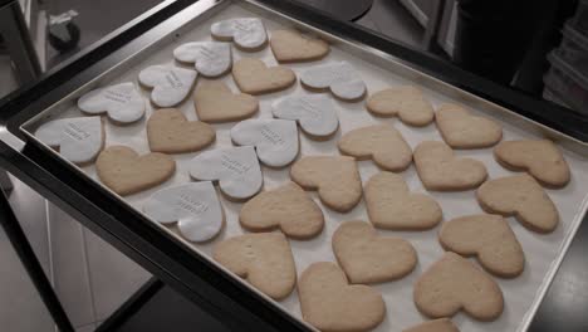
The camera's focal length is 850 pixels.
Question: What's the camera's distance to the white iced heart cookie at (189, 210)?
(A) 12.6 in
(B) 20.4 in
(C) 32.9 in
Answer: (C) 32.9 in

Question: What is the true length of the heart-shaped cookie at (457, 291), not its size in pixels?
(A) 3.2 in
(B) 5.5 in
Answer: (A) 3.2 in

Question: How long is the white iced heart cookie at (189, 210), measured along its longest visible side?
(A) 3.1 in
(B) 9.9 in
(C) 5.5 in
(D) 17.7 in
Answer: (A) 3.1 in

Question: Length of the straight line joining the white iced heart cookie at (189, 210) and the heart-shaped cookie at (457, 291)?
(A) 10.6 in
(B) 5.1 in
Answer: (A) 10.6 in

